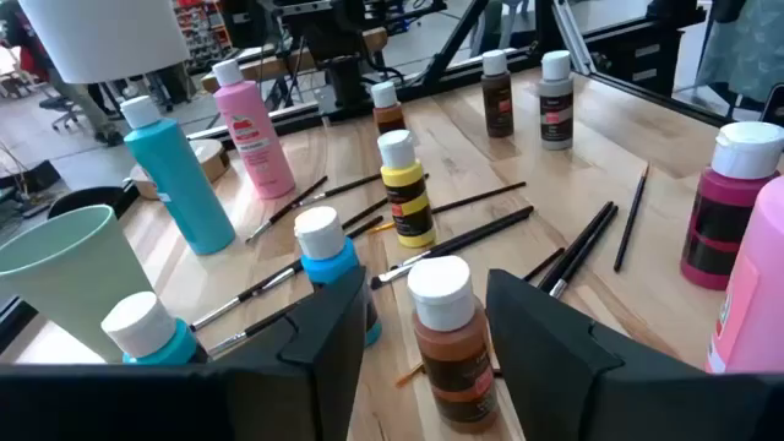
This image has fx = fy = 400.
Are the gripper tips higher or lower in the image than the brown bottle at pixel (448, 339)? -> higher
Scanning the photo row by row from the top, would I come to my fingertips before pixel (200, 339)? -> yes
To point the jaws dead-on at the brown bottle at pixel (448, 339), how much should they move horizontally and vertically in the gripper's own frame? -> right 14 mm; down 53 mm
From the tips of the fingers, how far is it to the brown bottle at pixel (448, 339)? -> approx. 74 mm
